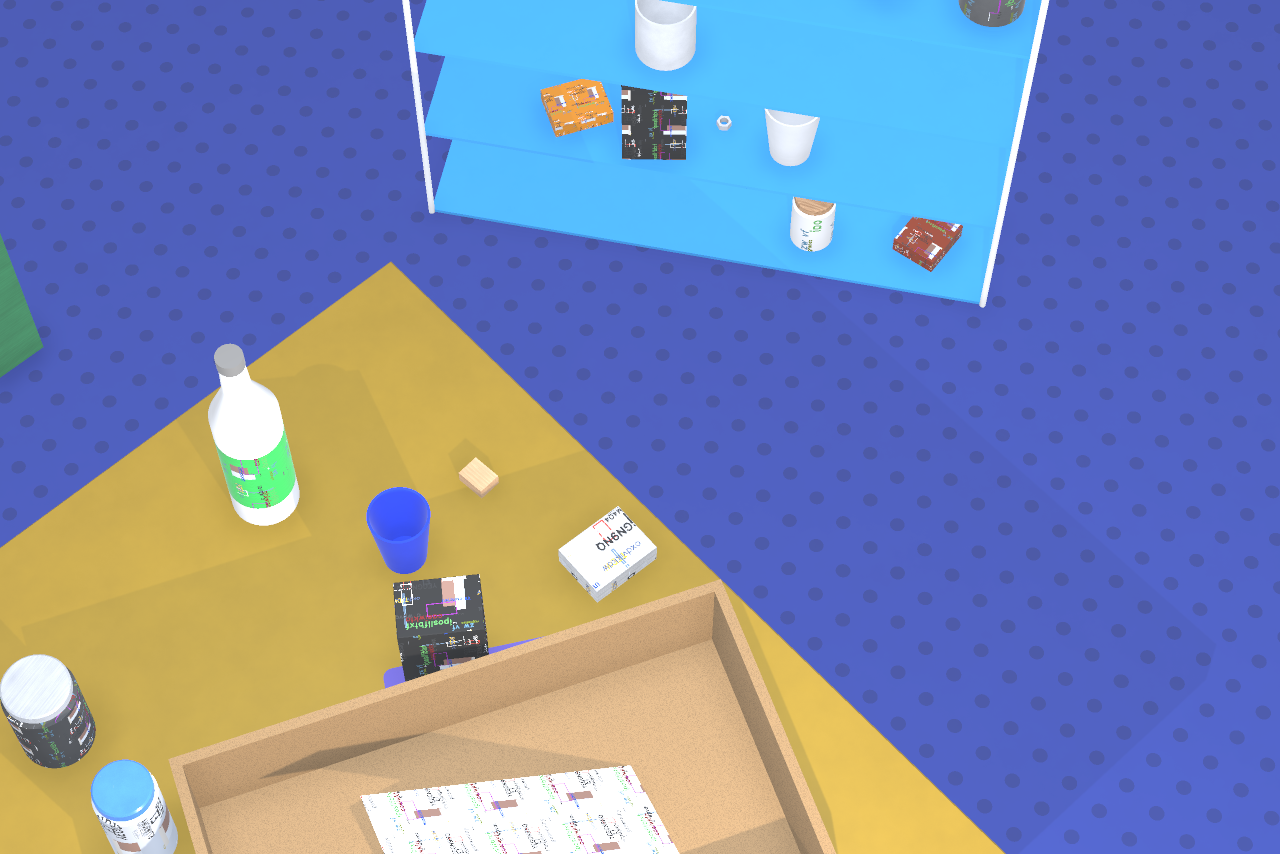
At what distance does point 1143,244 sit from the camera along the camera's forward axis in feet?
13.11

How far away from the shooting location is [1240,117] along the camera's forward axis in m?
4.12

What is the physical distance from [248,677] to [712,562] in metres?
1.05

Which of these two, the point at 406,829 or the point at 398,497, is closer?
the point at 406,829

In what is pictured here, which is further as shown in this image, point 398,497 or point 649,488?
point 649,488

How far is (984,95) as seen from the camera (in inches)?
143.13

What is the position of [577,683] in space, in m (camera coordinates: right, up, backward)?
(-0.068, -0.277, -2.815)

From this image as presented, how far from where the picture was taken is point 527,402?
2994 mm

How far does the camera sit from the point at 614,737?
109.58 inches

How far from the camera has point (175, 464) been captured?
2955 millimetres

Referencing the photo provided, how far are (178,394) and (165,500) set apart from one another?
95.6cm

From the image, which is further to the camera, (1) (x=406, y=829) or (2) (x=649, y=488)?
(2) (x=649, y=488)

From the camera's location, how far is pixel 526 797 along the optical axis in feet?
8.84

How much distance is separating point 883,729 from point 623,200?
954 mm

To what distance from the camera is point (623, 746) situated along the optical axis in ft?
9.12

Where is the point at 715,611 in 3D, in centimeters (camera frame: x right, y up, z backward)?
(8.0, -19.6, -276.9)

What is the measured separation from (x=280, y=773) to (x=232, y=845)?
0.09 metres

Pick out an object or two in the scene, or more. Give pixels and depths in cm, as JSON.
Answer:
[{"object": "block", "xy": [478, 477], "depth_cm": 292.7}]
